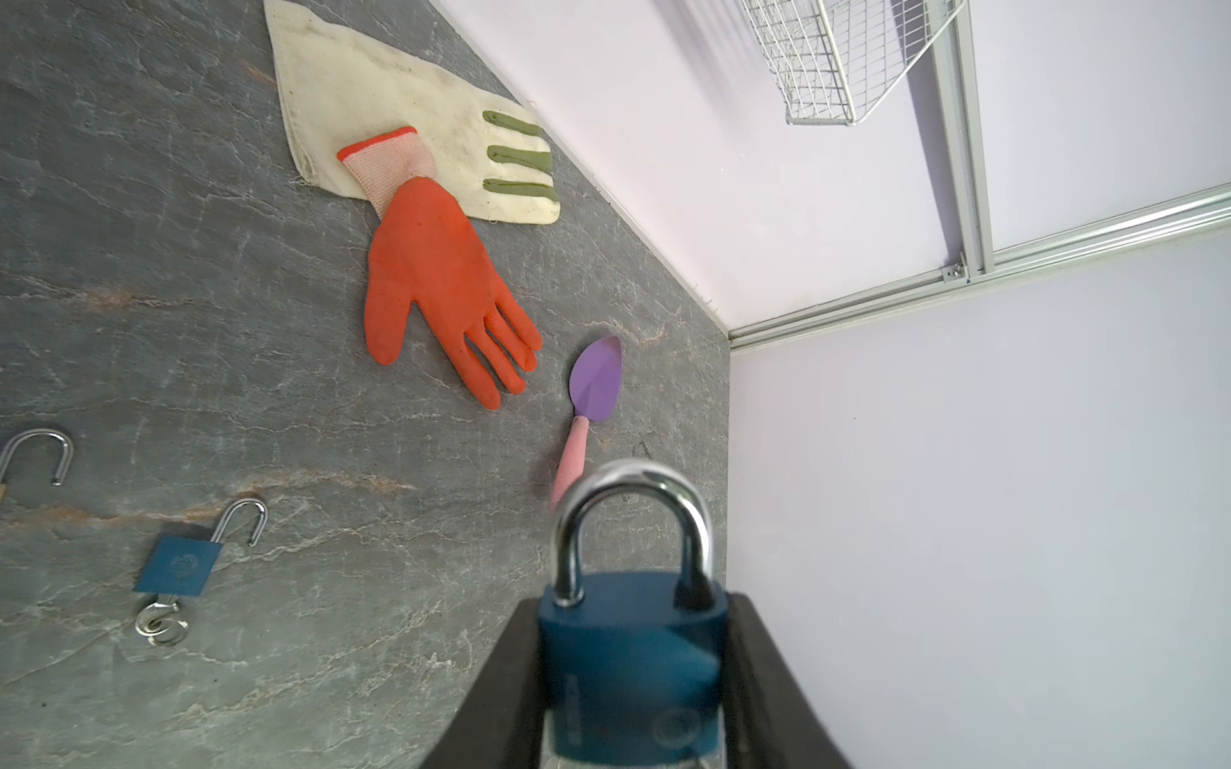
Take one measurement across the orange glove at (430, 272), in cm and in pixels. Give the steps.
Physical size ≈ 11.4 cm
Edges: (365, 312), (481, 242)
Size in pixels = √((481 − 365)² + (312 − 242)²) = 135 px
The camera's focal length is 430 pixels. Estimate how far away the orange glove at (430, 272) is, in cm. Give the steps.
Depth = focal length × physical size / size in pixels = 430 × 11.4 / 135 = 36.3 cm
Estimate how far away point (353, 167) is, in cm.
31.5
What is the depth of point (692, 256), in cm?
71.4
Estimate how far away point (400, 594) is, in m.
0.30
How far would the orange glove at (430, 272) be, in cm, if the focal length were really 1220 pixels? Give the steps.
Depth = focal length × physical size / size in pixels = 1220 × 11.4 / 135 = 103.0 cm
